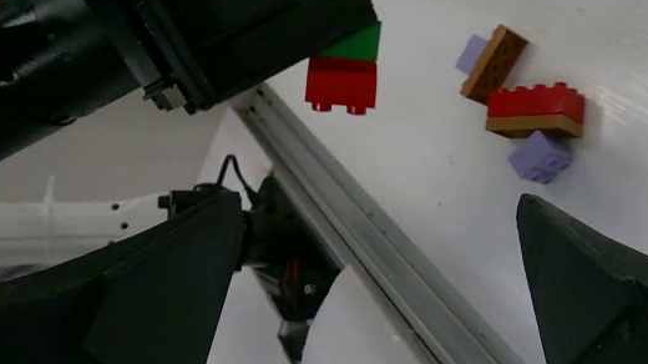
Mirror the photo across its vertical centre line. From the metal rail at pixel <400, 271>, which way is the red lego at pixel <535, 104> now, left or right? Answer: left
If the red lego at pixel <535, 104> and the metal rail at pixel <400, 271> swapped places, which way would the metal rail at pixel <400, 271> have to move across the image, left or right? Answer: right
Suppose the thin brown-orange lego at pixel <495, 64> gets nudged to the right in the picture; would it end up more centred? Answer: no
